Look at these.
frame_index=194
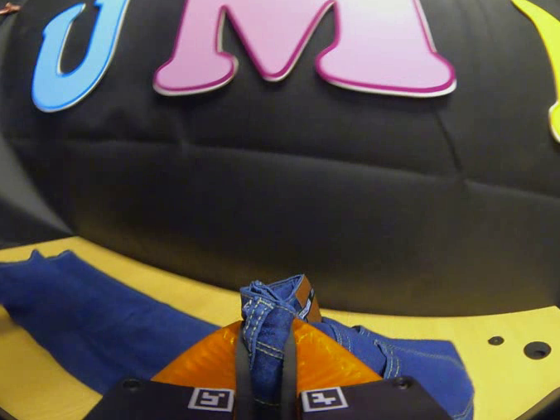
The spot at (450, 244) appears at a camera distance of 29 centimeters.
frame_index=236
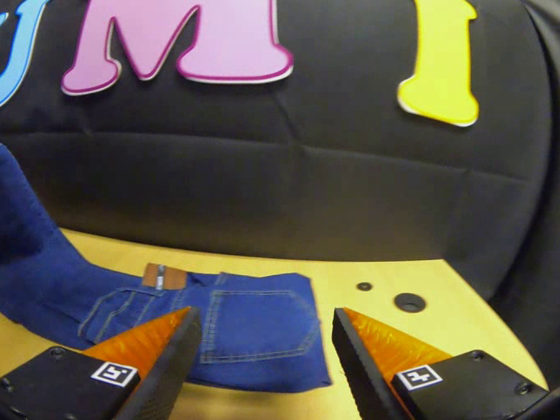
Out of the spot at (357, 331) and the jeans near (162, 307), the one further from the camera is the jeans near (162, 307).
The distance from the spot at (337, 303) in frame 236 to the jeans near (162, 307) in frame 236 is 25 centimeters.
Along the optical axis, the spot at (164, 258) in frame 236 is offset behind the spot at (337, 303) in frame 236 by 8 centimeters.
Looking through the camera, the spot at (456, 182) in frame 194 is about 27 centimeters away.
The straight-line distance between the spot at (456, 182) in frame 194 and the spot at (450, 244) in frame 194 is 9 centimeters.
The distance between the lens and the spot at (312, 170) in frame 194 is 30 centimeters.
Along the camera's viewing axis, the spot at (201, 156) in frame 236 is 37 centimeters out.
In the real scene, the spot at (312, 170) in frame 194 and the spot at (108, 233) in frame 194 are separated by 44 centimeters, point to point.
